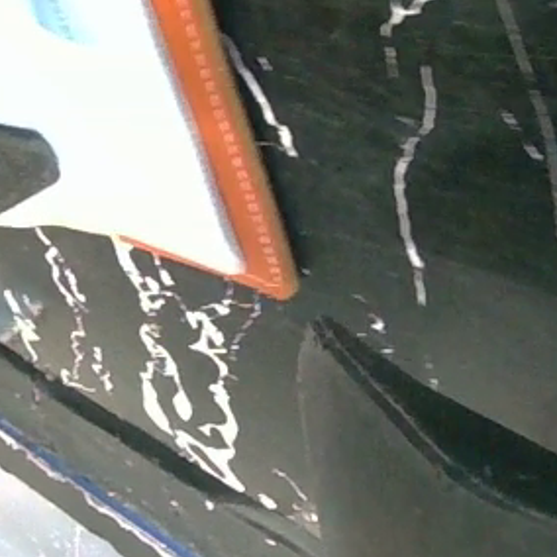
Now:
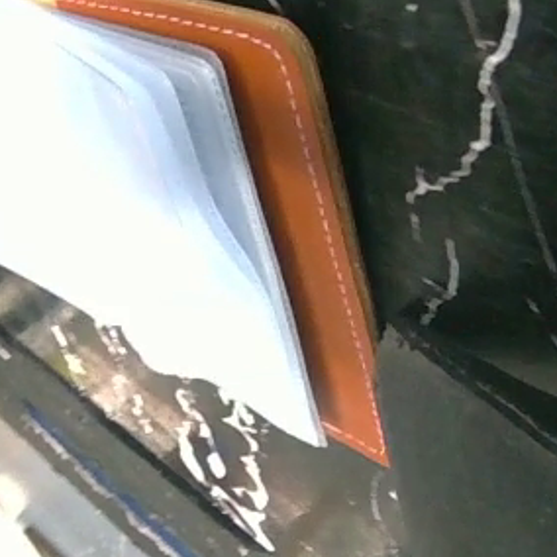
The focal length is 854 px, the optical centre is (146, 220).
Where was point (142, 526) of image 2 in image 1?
[100, 506]
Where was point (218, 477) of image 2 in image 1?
[185, 419]
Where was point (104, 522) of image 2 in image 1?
[57, 515]
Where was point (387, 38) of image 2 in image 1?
out of view
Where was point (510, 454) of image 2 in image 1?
on the gripper
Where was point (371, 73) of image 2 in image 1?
out of view
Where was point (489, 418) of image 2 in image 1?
on the gripper
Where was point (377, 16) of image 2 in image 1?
out of view
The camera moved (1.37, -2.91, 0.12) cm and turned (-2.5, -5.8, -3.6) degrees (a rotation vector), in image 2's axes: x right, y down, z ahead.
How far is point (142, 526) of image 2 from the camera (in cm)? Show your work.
Match in image 1: (100, 506)
Lens distortion: small
Corrected for the turn = (100, 506) rotated by (2.5, 5.8, 3.6) degrees = (170, 464)
Shift in y = 464 - 526 = -62 px
Pixels from centre = 464 - 220 = 244 px
Depth = (focal length · move down - pixels from centre · move ahead) / shift = (854 · (-2.91) - 244 · 0.12) / (-62) = (-2485.14 - 29.28) / (-62) = -2514.42 / (-62) = 40.6 cm
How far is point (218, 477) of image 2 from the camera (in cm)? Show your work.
Match in image 1: (185, 419)
Lens distortion: small
Corrected for the turn = (185, 419) rotated by (2.5, 5.8, 3.6) degrees = (260, 386)
Shift in y = 386 - 477 = -91 px
Pixels from centre = 386 - 220 = 166 px
Depth = (focal length · move down - pixels from centre · move ahead) / shift = (854 · (-2.91) - 166 · 0.12) / (-91) = (-2485.14 - 19.92) / (-91) = -2505.06 / (-91) = 27.5 cm
